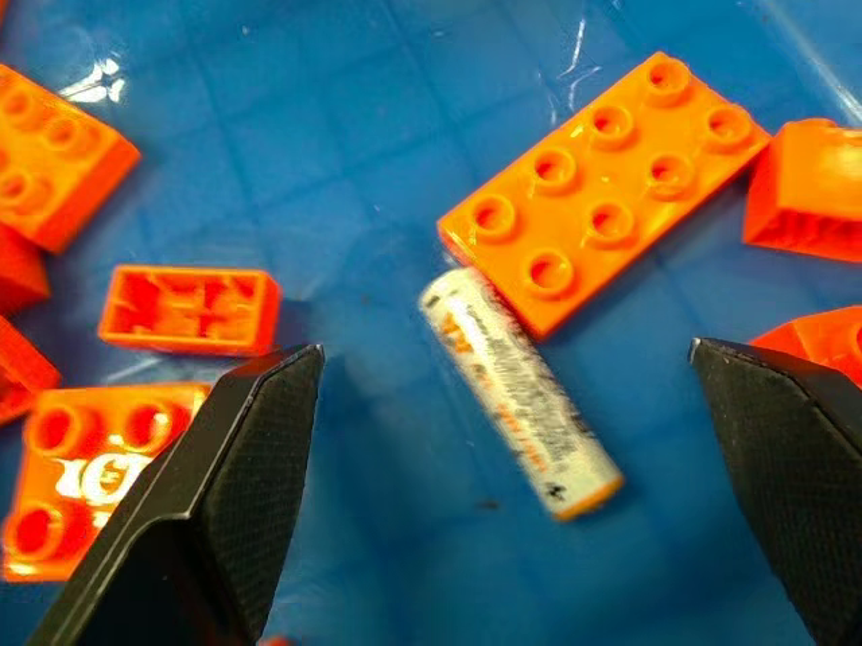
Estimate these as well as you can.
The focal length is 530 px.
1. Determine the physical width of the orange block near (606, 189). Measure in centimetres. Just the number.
3
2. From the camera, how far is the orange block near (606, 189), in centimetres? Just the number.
11
